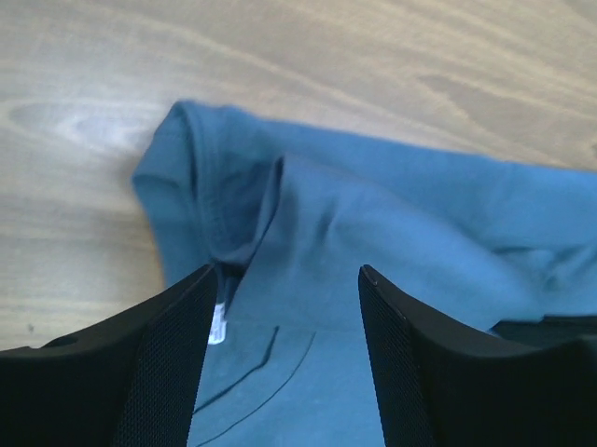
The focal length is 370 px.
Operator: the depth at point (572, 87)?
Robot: 0.294 m
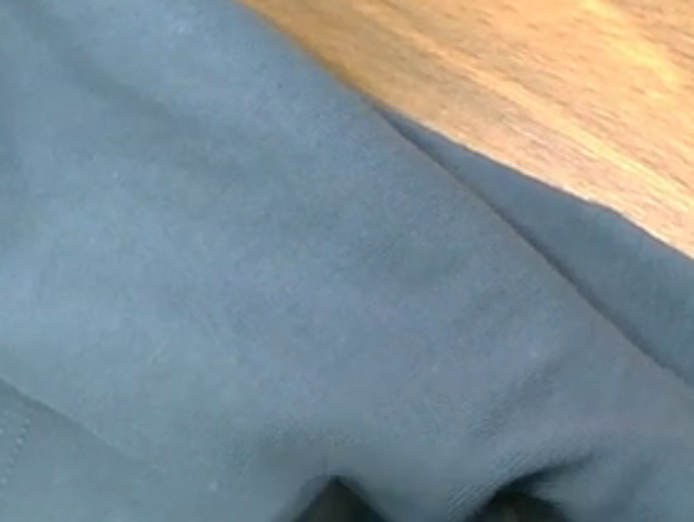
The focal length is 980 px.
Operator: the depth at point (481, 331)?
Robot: 0.154 m
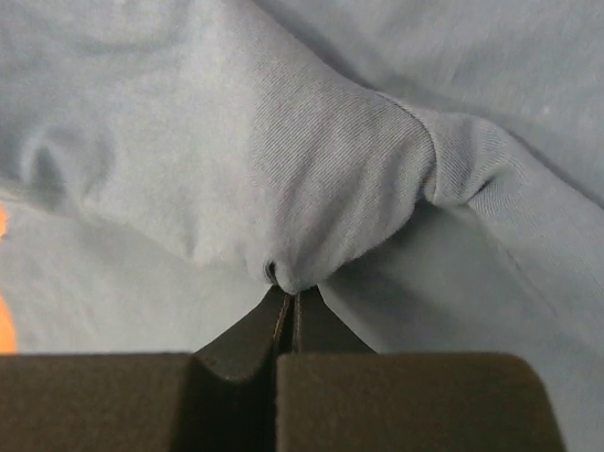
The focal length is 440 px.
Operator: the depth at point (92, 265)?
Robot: 0.248 m
